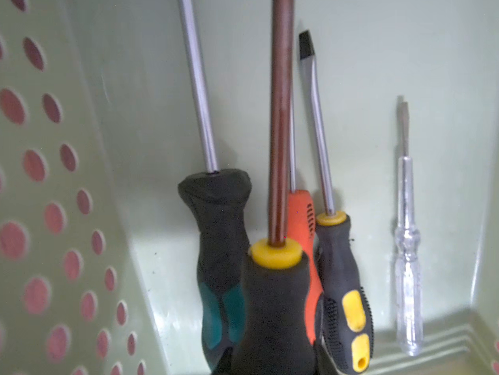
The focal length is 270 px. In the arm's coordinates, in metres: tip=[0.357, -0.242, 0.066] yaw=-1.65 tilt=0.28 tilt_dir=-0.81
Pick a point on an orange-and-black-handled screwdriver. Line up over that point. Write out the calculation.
Orange-and-black-handled screwdriver: pixel (303, 213)
Spot straight below the gripper: (277, 349)
Offset right in the picture ~ 0.019 m
Offset up in the picture ~ 0.036 m
Picture right, in the arm's axes = (cos(yaw), sin(yaw)) = (cos(-1.65), sin(-1.65)) = (-0.079, -0.997)
Picture up, in the arm's axes = (-sin(yaw), cos(yaw)) = (0.997, -0.079)
Move = offset right * picture right + offset up * picture up = 0.019 * (-0.079, -0.997) + 0.036 * (0.997, -0.079) = (0.034, -0.022) m
Target = tip + move = (0.357, -0.242) + (0.034, -0.022) = (0.391, -0.264) m
Distance to move = sqrt(0.034**2 + (-0.022)**2) = 0.040 m
Lined up already (within 0.02 m)? 0.040 >= 0.02, so no
